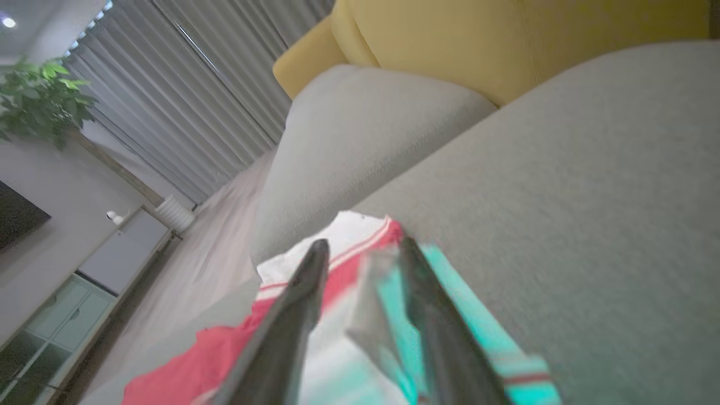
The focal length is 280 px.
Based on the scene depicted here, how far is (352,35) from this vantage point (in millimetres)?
1405

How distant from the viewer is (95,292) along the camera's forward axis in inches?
72.33

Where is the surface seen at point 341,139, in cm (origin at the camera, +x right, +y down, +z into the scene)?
(-4.3, -19.2, 61.7)

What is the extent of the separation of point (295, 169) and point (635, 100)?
1.929 ft

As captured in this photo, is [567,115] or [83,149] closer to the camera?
[567,115]

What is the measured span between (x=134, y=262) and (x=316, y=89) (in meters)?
1.999

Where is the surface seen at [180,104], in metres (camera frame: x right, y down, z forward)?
(-2.068, -1.391, 3.135)

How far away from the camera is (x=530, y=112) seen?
0.896 ft

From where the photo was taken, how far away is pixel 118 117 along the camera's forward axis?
3100mm

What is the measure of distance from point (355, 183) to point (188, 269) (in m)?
1.933

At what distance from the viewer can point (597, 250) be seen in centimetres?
14.1

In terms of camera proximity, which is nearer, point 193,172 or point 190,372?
point 190,372

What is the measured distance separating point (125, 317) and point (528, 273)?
2.750 meters

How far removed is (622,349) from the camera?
109mm

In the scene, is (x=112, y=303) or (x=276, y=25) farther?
(x=276, y=25)

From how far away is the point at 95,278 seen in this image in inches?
73.69

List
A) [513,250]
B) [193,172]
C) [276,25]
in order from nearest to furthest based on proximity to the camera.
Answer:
[513,250] → [276,25] → [193,172]

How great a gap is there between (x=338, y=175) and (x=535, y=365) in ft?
1.445

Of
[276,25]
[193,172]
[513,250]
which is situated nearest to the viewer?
[513,250]

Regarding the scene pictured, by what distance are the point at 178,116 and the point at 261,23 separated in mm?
1420

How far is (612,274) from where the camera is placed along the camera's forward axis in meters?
0.130

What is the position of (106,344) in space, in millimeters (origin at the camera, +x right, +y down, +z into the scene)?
(-1810, 848, 1902)

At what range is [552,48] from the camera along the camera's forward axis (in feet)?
1.219
